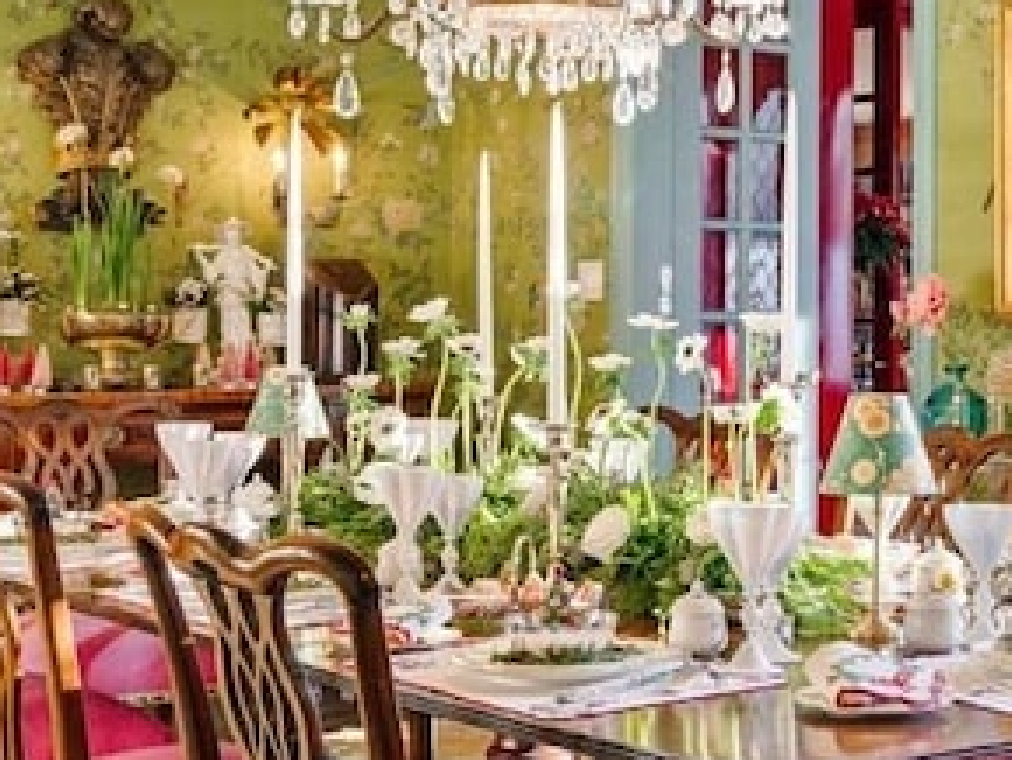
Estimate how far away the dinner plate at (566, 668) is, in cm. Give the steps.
Edge pixels: (452, 670), (681, 661)
True size ≈ 25.4 cm
Size in pixels = √((681 - 452)² + (670 - 661)²) = 229 px
Focal length ≈ 2180 px
Distance = focal length × true size / size in pixels = 2180 × 25.4 / 229 = 241.8 cm
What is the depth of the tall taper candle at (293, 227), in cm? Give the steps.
Edge pixels: (295, 111), (293, 374)
True size ≈ 36.9 cm
Size in pixels = √((295 - 293)² + (374 - 111)²) = 263 px
Distance = focal length × true size / size in pixels = 2180 × 36.9 / 263 = 305.9 cm
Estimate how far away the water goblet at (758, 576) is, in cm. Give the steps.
Edge pixels: (754, 499), (759, 673)
True size ≈ 20.6 cm
Size in pixels = √((759 - 754)² + (673 - 499)²) = 174 px
Distance = focal length × true size / size in pixels = 2180 × 20.6 / 174 = 258.1 cm
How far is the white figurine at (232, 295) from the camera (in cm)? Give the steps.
Edge pixels: (220, 223), (257, 349)
True size ≈ 38.1 cm
Size in pixels = √((257 - 220)² + (349 - 223)²) = 131 px
Distance = focal length × true size / size in pixels = 2180 × 38.1 / 131 = 634.0 cm
